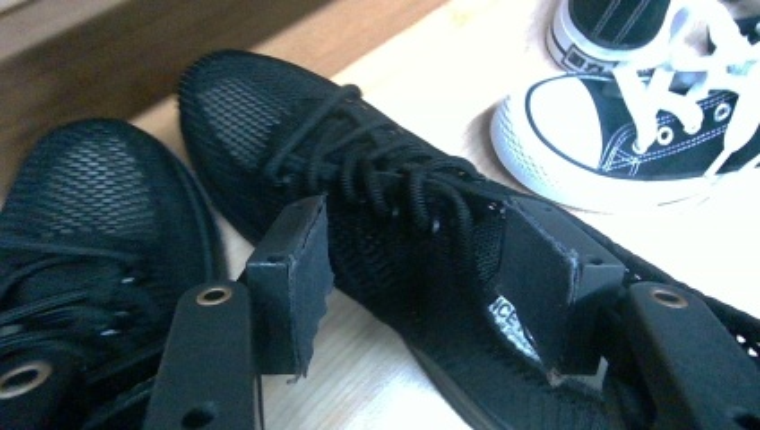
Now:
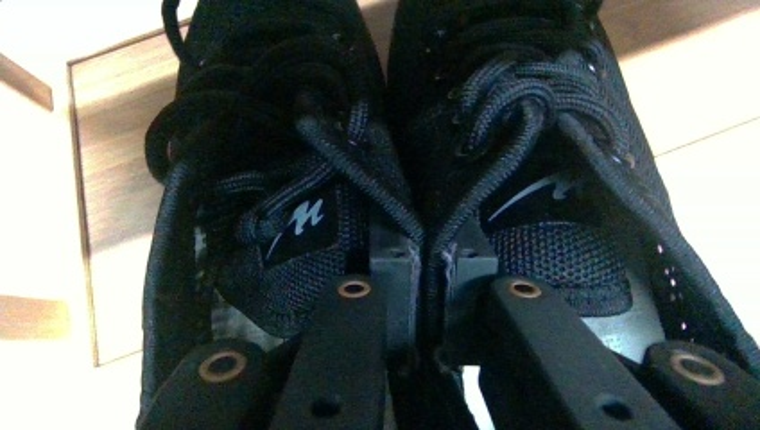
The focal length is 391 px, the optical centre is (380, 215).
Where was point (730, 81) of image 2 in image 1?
out of view
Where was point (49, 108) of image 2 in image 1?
out of view
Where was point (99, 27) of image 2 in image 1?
out of view
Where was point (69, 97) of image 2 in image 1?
out of view
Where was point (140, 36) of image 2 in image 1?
out of view
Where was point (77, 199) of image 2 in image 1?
out of view
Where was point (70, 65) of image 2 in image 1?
out of view
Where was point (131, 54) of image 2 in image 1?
out of view
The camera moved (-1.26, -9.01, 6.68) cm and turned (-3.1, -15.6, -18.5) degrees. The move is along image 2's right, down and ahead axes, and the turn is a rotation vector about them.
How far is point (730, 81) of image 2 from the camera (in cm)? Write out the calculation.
In image 1: out of view, so can't triangulate
Estimated depth ≈ 19.8 cm
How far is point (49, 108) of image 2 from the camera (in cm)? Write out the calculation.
In image 1: out of view, so can't triangulate
Estimated depth ≈ 22.4 cm
